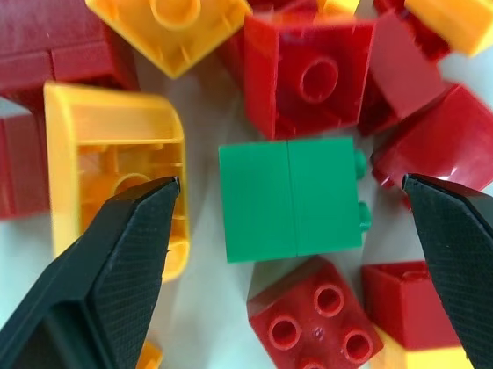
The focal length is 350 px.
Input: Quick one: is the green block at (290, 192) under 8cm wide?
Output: yep
